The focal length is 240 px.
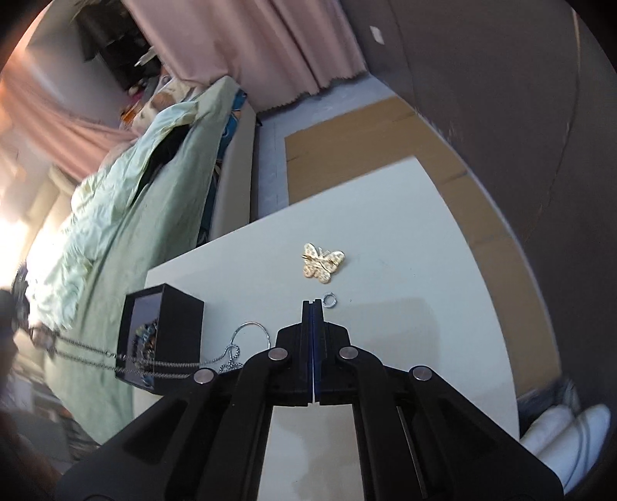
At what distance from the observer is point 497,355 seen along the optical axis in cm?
11.2

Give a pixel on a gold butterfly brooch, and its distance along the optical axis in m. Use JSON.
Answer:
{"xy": [322, 261], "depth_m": 0.210}

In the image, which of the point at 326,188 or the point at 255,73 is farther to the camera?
the point at 255,73

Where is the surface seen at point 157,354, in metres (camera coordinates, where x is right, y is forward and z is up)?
(-0.143, 0.173, -0.101)

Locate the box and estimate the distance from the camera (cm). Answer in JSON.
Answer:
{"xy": [163, 335], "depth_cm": 18.9}

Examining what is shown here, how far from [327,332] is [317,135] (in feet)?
3.89

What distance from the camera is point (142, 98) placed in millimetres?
1344

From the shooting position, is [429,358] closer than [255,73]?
Yes

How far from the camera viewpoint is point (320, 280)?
0.674 feet

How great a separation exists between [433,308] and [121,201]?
843mm

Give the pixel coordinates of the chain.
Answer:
(162,364)

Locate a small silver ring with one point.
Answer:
(329, 300)

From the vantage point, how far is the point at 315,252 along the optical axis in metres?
0.22

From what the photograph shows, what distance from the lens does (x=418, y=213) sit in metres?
0.19

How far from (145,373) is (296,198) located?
838mm

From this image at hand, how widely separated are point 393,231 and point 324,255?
0.07 metres

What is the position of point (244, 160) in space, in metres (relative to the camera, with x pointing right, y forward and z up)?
(-0.282, 0.965, 0.379)

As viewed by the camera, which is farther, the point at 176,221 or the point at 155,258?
the point at 176,221

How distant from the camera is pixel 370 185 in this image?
0.23 metres

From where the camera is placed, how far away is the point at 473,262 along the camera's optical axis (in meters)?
0.15

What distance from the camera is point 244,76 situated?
1.18 m
